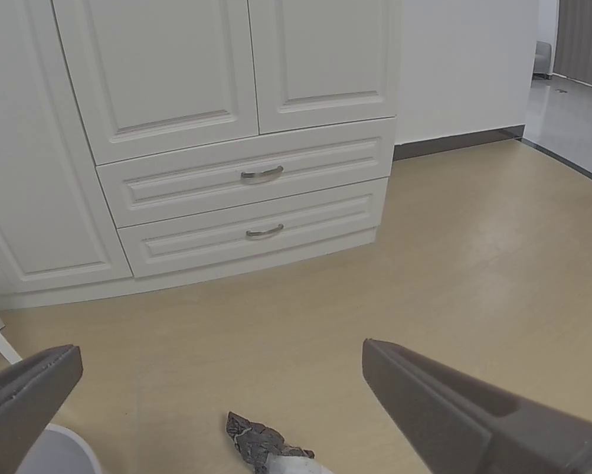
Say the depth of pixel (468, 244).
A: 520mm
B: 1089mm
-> B: 1089mm
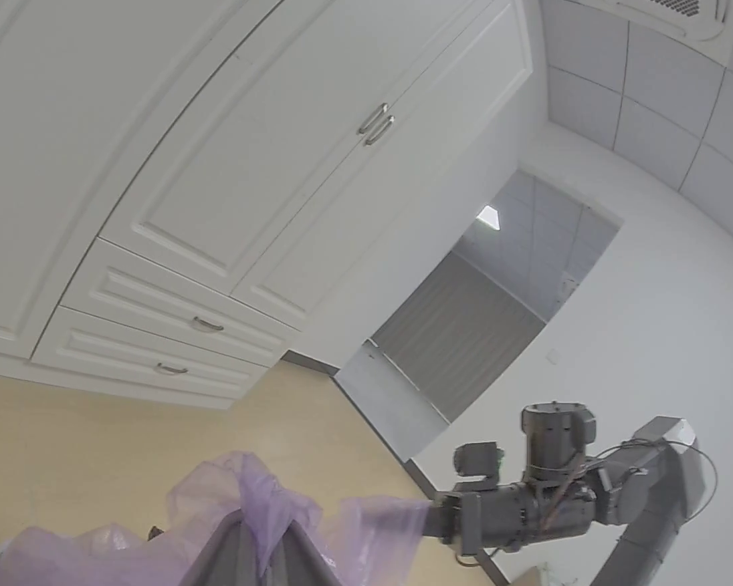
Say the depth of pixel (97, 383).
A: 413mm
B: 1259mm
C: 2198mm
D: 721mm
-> D: 721mm
